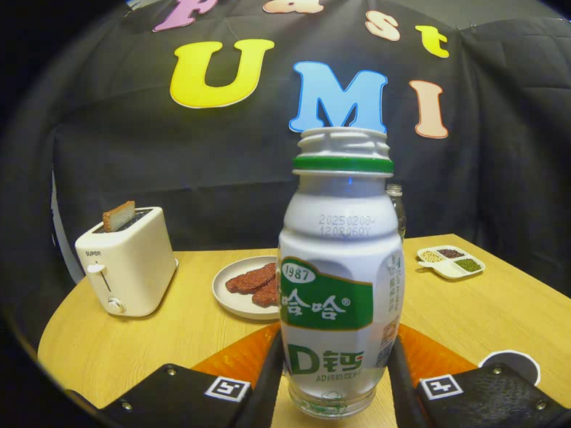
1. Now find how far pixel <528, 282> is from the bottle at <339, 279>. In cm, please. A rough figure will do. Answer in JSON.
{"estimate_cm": 61}
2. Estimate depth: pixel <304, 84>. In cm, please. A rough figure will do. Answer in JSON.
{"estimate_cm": 65}
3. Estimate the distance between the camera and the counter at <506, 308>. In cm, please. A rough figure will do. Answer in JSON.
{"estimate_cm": 27}
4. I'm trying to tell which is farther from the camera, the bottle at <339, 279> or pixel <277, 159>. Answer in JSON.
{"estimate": "pixel <277, 159>"}
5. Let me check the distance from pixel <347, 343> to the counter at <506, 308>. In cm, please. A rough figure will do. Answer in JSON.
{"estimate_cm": 45}
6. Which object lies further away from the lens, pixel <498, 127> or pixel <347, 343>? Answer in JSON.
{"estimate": "pixel <498, 127>"}
